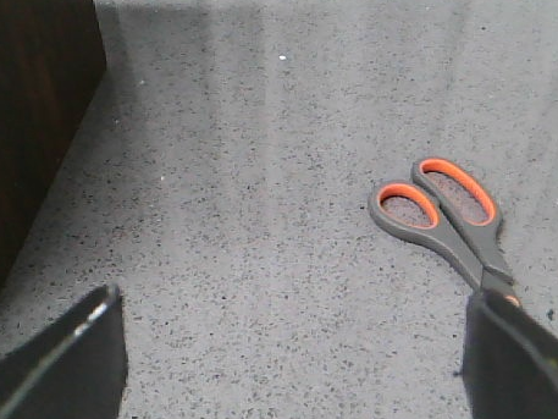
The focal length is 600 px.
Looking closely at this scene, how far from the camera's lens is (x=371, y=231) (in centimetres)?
37.2

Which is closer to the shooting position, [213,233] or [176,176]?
[213,233]

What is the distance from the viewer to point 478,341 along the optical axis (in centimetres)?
10.8

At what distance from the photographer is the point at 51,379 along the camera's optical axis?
0.282ft

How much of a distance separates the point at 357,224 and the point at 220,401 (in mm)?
136

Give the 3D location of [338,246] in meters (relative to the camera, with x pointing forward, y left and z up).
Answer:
(0.365, -0.036, -0.022)

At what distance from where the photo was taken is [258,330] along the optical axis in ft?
1.07

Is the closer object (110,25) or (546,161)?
(546,161)

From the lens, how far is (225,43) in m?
0.52

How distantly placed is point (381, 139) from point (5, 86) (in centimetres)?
24.5

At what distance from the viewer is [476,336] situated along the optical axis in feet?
0.35

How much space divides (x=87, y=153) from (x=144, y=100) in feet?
0.22

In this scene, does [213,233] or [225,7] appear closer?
[213,233]

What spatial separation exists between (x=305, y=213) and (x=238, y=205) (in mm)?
44

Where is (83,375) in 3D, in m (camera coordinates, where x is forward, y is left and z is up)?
(0.096, 0.030, -0.025)

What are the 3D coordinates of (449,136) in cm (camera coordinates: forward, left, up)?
(43.1, -12.5, 5.4)

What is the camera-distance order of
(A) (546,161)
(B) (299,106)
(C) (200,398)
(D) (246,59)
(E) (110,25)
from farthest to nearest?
(E) (110,25), (D) (246,59), (B) (299,106), (A) (546,161), (C) (200,398)

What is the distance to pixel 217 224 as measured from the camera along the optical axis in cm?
37.6

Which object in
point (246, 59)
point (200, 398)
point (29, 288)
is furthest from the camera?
point (246, 59)

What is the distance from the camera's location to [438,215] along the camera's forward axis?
36.7 cm

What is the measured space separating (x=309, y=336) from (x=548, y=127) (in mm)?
251

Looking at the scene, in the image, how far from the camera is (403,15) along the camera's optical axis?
0.55 metres

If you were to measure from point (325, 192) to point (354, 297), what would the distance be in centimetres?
8.3
